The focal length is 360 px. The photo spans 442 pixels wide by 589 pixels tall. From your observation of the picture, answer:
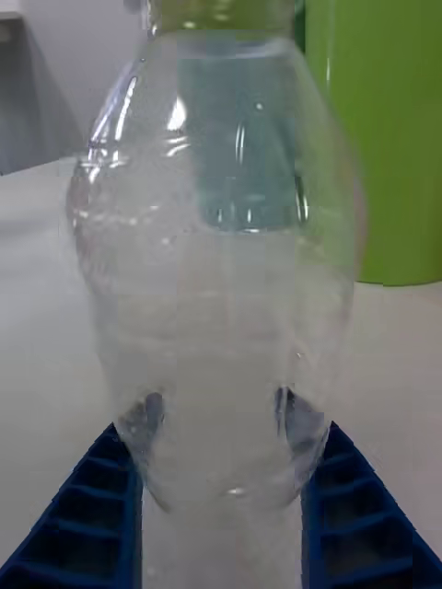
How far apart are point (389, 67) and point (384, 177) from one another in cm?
6.7

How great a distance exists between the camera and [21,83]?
1397 millimetres

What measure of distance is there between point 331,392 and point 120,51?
0.906 meters

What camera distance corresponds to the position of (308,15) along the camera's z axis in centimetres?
24.3

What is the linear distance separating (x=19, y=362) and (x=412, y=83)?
327 mm

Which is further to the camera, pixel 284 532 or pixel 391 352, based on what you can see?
pixel 391 352

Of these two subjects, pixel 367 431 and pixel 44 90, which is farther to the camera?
pixel 44 90

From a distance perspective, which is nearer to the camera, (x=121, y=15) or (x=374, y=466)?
(x=374, y=466)

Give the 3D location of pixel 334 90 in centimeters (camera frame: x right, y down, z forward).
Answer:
(8.0, -14.0, 24.3)

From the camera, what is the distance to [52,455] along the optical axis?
0.206 metres

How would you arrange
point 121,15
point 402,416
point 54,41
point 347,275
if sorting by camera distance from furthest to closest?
point 54,41 > point 121,15 > point 347,275 > point 402,416

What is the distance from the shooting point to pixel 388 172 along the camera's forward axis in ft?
0.816

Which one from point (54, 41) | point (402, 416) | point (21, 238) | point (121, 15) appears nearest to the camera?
point (402, 416)

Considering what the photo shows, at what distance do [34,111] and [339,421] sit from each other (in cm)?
166.9

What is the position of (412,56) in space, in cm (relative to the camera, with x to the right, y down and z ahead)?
(11.3, -14.0, 20.8)

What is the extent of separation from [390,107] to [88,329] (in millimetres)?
268

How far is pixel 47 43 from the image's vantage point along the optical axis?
107.1cm

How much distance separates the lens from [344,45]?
8.81 inches

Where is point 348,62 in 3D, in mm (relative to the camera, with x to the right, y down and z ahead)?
(83, -150, 227)

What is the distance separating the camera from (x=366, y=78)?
22.5 centimetres

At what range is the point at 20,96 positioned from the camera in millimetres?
1474

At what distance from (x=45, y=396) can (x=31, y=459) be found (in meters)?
0.047

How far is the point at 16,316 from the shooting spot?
0.323 metres
